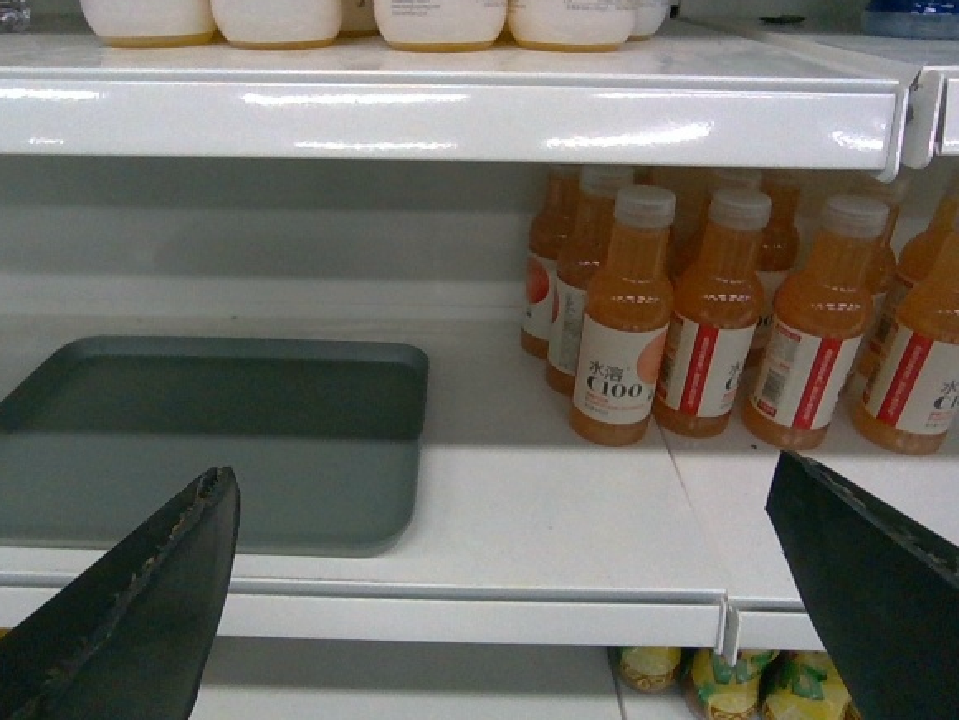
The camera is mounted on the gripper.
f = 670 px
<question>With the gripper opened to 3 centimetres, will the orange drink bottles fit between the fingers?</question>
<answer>nope</answer>
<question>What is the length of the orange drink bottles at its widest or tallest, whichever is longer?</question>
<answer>19.4 centimetres</answer>
